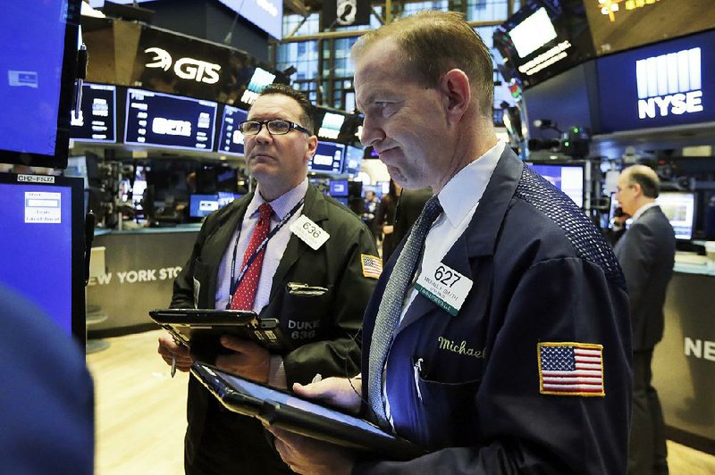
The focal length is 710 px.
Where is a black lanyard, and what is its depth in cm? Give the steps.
Location: (255, 252)
Edges: (226, 308), (301, 198)
Apparent size = √((301 − 226)² + (308 − 198)²) = 133 px
Actual size ≈ 27.7 cm
Depth = focal length × actual size / apparent size = 710 × 27.7 / 133 = 147.9 cm
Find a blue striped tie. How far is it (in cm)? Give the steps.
Location: (396, 304)
Edges: (378, 422), (432, 197)
Apparent size = √((432 − 378)² + (422 − 197)²) = 231 px
Actual size ≈ 32.9 cm
Depth = focal length × actual size / apparent size = 710 × 32.9 / 231 = 101.1 cm
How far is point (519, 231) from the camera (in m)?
0.908
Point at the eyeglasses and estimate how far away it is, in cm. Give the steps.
Location: (271, 126)
Edges: (239, 127), (309, 130)
Apparent size = √((309 − 239)² + (130 − 127)²) = 70 px
Actual size ≈ 15.5 cm
Depth = focal length × actual size / apparent size = 710 × 15.5 / 70 = 157.2 cm
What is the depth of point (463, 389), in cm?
90.1
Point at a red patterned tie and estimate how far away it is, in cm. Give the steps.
Location: (256, 264)
Edges: (241, 309), (267, 204)
Apparent size = √((267 − 241)² + (309 − 204)²) = 108 px
Actual size ≈ 22.3 cm
Depth = focal length × actual size / apparent size = 710 × 22.3 / 108 = 146.6 cm
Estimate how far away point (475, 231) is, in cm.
93.8
